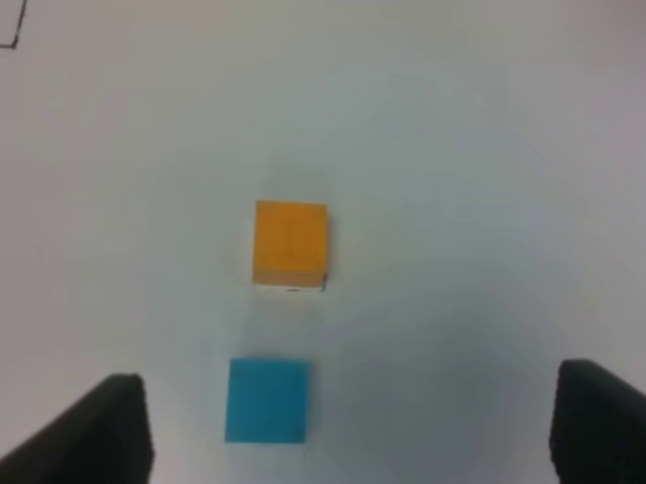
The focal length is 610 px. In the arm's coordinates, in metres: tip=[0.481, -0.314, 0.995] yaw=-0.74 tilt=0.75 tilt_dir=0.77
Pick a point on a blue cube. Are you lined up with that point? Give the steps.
Blue cube: pixel (267, 388)
Where the gripper would land if it went straight down: (291, 441)
Error right in the image: about -0.012 m
Error up in the image: about 0.025 m
Image right, in the arm's axes = (cos(yaw), sin(yaw)) = (cos(-0.74), sin(-0.74)) = (0.738, -0.674)
Image up, in the arm's axes = (-sin(yaw), cos(yaw)) = (0.674, 0.738)
Move = error right * image right + error up * image up = -0.012 * (0.738, -0.674) + 0.025 * (0.674, 0.738) = (0.008, 0.027) m
Goal = tip + move = (0.481, -0.314) + (0.008, 0.027) = (0.489, -0.287) m
Distance to move = sqrt(0.008^2 + 0.027^2) = 0.028 m
Lined up (within 0.02 m)? 0.028 >= 0.02, so no
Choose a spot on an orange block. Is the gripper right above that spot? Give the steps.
Orange block: pixel (290, 241)
Where the gripper would land if it went straight down: (291, 441)
Error right in the image: about -0.002 m
Error up in the image: about 0.105 m
Image right, in the arm's axes = (cos(yaw), sin(yaw)) = (cos(-0.74), sin(-0.74)) = (0.738, -0.674)
Image up, in the arm's axes = (-sin(yaw), cos(yaw)) = (0.674, 0.738)
Move = error right * image right + error up * image up = -0.002 * (0.738, -0.674) + 0.105 * (0.674, 0.738) = (0.069, 0.079) m
Goal = tip + move = (0.481, -0.314) + (0.069, 0.079) = (0.550, -0.235) m
Distance to move = sqrt(0.069^2 + 0.079^2) = 0.105 m
Lined up (within 0.02 m)? 0.105 >= 0.02, so no
